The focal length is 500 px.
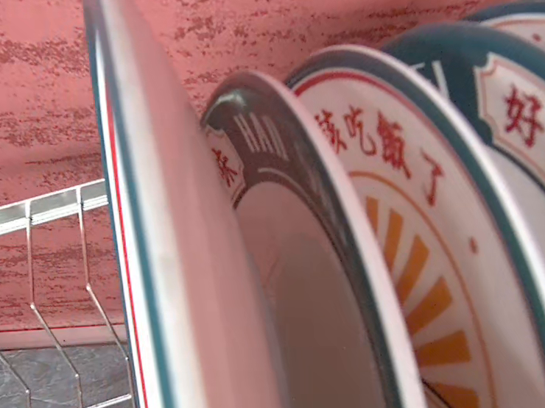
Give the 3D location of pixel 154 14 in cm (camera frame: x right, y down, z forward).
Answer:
(-6.9, -10.0, 31.0)

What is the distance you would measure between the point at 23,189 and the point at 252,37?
22.4 cm

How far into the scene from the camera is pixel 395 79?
4.33 inches

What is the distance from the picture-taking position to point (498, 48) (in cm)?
11.8

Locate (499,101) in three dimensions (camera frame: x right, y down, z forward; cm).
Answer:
(5.2, -2.1, 11.6)

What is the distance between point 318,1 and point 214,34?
65 millimetres

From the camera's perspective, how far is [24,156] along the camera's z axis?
38.4 cm

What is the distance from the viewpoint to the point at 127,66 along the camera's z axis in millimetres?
80

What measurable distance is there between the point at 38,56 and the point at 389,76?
11.03 inches

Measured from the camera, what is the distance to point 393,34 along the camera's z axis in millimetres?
327

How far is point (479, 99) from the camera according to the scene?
0.397 ft

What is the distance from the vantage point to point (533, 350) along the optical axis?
0.080 m

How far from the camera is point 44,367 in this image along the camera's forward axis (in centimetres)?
53.4

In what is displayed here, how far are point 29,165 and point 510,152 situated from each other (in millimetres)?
367

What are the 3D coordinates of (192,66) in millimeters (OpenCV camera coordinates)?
(-51, -79, 336)

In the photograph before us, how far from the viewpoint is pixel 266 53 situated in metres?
0.333
